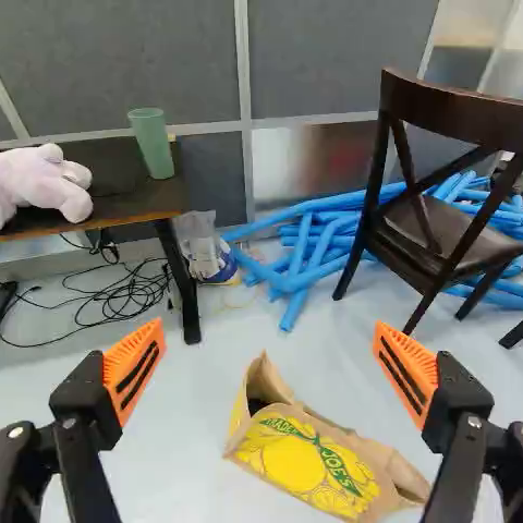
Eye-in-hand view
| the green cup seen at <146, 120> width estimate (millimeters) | 79 |
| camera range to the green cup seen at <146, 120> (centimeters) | 65.7 |
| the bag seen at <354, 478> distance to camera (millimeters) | 632 |
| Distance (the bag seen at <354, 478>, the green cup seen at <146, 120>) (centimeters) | 103.6 |
